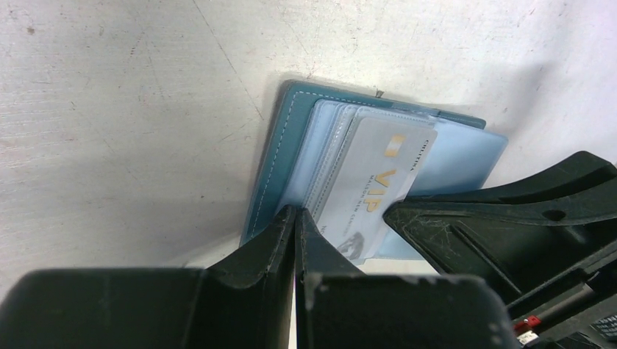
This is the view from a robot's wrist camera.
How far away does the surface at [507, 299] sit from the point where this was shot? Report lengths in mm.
168 millimeters

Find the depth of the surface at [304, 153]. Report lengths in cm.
13.6 centimeters

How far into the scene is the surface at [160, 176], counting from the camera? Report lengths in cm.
11.3 centimeters

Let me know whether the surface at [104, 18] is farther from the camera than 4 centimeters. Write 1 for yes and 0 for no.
1

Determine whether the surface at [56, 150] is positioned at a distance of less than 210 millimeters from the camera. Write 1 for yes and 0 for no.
1

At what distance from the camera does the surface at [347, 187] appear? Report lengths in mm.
156 millimeters

